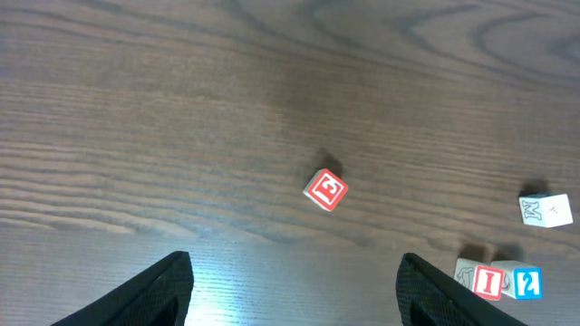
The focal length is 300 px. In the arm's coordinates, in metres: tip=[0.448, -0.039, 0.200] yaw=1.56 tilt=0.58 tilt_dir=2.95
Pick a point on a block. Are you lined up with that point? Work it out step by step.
Block: at (546, 213)
Where the gripper would land: (267, 218)
Gap right in the picture ~ 0.285 m
Gap up in the picture ~ 0.009 m
Picture right, in the arm's axes = (cos(yaw), sin(yaw)) = (cos(1.56), sin(1.56)) = (0.011, 1.000)
Picture up, in the arm's axes = (-sin(yaw), cos(yaw)) = (-1.000, 0.011)
Move = gap right * picture right + gap up * picture up = 0.285 * (0.011, 1.000) + 0.009 * (-1.000, 0.011) = (-0.006, 0.285) m
Goal = tip + move = (0.448, -0.039) + (-0.006, 0.285) = (0.442, 0.246) m
Length of the move = sqrt((-0.006)**2 + 0.285**2) = 0.285 m
Lined up (within 0.02 m)? 0.285 >= 0.02, so no
